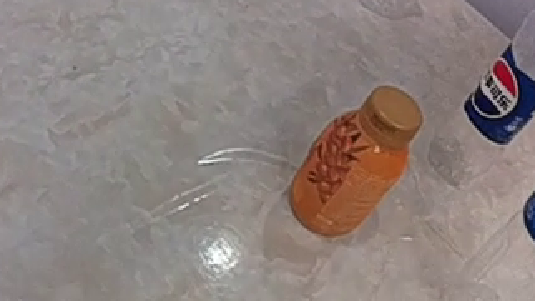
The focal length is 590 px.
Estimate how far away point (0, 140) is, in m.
0.40
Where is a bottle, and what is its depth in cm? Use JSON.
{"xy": [356, 160], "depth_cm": 37.7}
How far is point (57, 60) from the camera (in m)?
0.46
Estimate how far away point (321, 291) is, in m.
0.40
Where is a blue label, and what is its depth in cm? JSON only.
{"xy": [507, 97], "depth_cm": 44.3}
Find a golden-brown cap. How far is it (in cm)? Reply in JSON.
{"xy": [389, 117], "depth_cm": 36.0}
